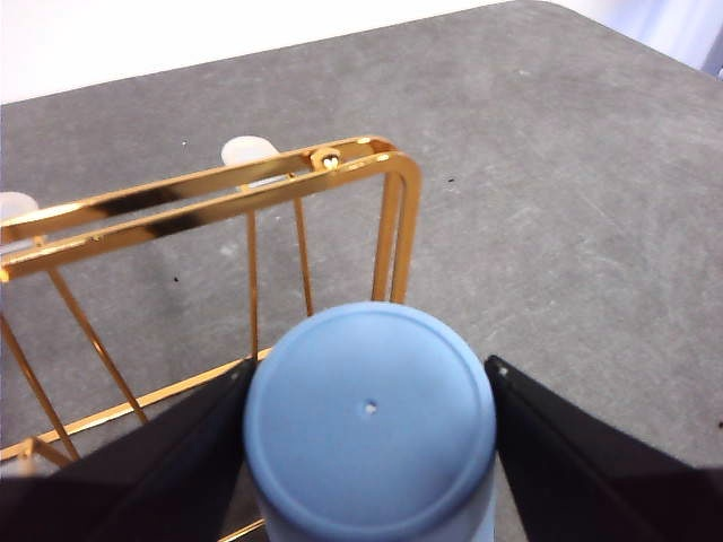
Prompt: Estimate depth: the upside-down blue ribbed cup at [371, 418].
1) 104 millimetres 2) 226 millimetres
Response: 1

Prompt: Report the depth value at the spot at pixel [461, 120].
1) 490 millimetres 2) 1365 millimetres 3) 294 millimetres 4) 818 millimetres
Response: 1

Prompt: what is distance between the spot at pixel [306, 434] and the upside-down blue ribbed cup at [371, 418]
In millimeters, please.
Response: 13 millimetres

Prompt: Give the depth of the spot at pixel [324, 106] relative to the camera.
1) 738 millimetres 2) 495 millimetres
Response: 2

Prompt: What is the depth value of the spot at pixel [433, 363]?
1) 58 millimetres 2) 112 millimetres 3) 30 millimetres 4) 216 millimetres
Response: 2

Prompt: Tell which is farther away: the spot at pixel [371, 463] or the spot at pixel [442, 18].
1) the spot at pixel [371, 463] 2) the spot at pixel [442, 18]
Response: 2

